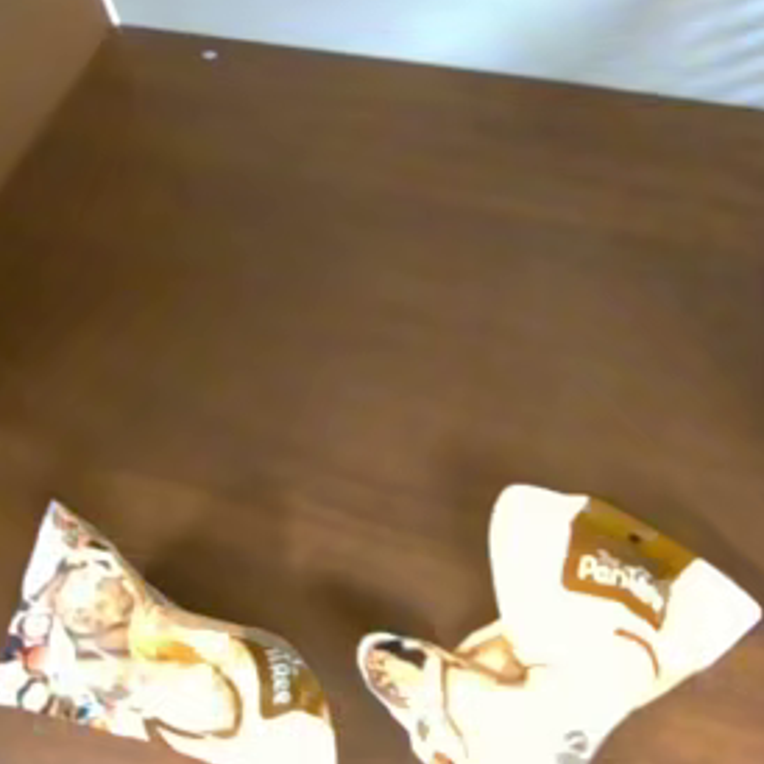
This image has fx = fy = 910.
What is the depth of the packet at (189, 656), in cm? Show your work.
Actual span ≈ 17.8 cm
Edges: (24, 602), (325, 702)
Apparent span = √((325 - 24)² + (702 - 602)²) = 317 px
Distance = focal length × actual span / apparent span = 910 × 17.8 / 317 = 51.1 cm
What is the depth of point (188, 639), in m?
0.47
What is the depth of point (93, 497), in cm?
59.3
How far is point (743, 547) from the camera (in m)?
0.53
